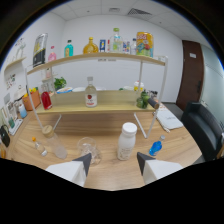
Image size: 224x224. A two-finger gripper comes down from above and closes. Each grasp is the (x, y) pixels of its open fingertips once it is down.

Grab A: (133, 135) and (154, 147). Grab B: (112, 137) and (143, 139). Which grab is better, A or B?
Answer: B

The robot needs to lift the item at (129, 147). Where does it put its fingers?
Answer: [[117, 134], [138, 138]]

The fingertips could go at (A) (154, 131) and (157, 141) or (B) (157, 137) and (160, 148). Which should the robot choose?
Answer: B

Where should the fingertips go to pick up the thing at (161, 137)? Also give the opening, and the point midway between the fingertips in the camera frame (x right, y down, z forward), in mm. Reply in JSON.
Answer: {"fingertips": [[157, 139], [161, 146]], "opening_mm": 38, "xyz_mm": [171, 109, 268]}

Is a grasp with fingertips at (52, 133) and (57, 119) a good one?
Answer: No

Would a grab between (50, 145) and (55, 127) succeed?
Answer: Yes

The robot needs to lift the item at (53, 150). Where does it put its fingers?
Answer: [[43, 140], [57, 131]]

